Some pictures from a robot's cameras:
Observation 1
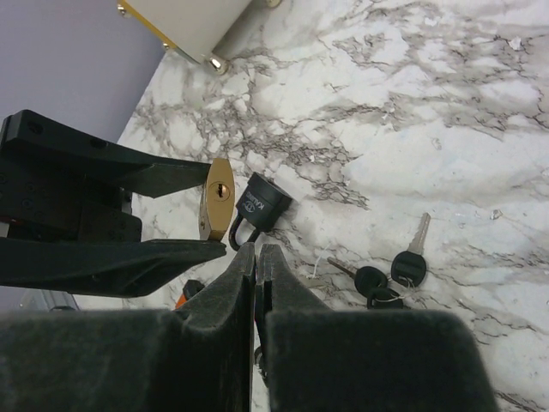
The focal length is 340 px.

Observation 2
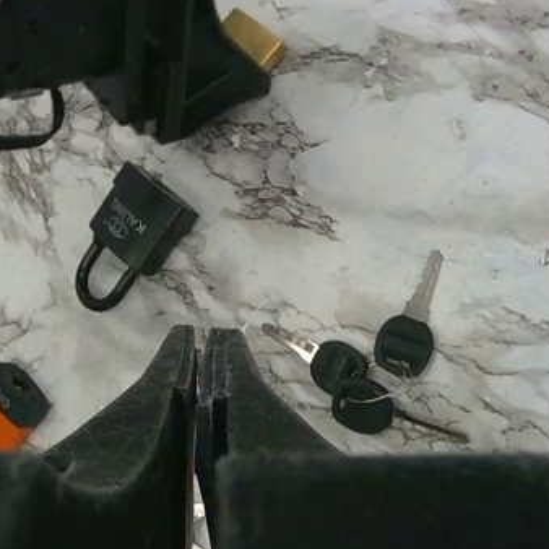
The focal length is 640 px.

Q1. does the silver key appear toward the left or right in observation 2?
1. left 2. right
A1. 2. right

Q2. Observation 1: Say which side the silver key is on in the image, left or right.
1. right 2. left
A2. 1. right

